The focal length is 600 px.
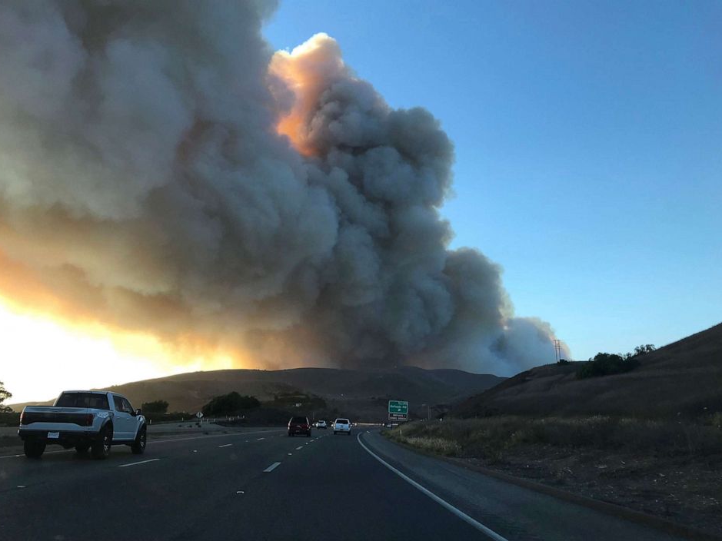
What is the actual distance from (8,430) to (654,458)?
24.1m

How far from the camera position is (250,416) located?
73860 millimetres

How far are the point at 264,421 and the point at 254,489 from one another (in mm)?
64766

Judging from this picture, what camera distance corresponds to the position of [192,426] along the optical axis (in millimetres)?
48268

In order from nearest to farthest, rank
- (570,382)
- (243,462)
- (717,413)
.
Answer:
(243,462) < (717,413) < (570,382)

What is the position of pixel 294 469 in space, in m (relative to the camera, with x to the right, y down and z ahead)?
(-1.43, 4.31, 12.90)

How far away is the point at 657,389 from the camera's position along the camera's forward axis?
37229mm

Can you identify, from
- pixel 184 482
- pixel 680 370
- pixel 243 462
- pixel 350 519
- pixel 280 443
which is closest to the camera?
pixel 350 519

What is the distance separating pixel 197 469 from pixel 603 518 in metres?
7.85

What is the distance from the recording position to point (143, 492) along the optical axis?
8700mm

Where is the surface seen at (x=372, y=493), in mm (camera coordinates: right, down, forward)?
(185, 3589, 9593)

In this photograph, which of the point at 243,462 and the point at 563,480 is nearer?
the point at 563,480

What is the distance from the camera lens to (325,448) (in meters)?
21.6

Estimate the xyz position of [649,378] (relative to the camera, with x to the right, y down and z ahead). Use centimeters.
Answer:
(2003, 752, 4154)

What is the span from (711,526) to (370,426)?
212 ft

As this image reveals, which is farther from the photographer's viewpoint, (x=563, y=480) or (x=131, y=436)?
(x=131, y=436)

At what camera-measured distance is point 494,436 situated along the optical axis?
23.2 m

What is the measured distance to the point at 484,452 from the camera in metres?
19.3

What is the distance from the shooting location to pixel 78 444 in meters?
13.2

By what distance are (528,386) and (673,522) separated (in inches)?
2227

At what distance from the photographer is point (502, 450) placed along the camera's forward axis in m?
19.5

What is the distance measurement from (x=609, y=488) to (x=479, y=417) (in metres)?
36.8

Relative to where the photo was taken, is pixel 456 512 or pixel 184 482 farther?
pixel 184 482
